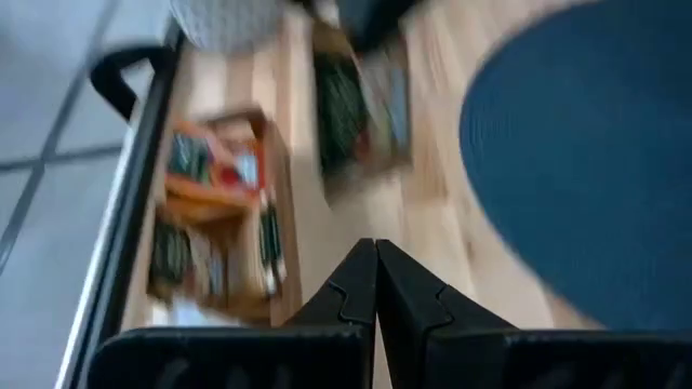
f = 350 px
viewer distance to point (x=268, y=95) - 38 centimetres.
point (x=433, y=112) depth estimate - 33 centimetres.
estimated depth of point (x=147, y=80) - 40 centimetres.
point (x=66, y=223) camera depth - 145 centimetres.
dist point (x=122, y=265) to point (x=147, y=80) - 23 centimetres.
depth reading for point (x=303, y=39) - 42 centimetres.
